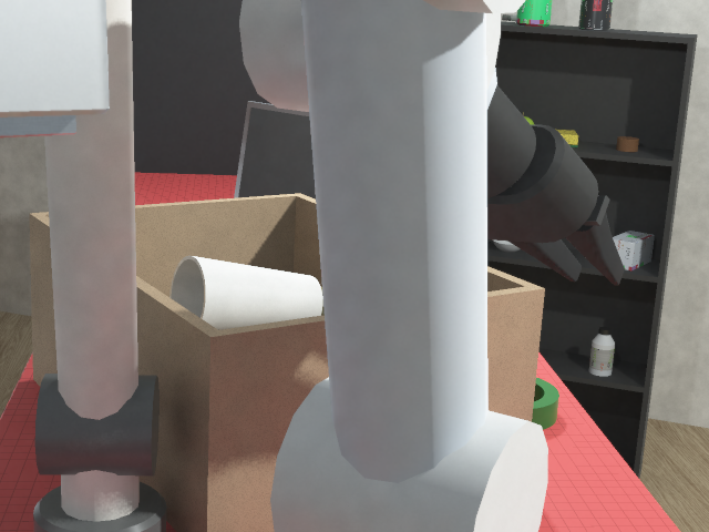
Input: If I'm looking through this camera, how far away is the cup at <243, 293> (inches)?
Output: about 35.4 inches
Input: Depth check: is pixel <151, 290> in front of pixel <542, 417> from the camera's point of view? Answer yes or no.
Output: yes
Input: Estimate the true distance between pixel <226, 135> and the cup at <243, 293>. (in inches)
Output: about 52.8 inches
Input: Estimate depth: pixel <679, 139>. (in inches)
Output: about 103.7 inches
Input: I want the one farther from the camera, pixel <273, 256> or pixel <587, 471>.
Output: pixel <273, 256>
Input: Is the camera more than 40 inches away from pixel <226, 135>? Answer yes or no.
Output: yes
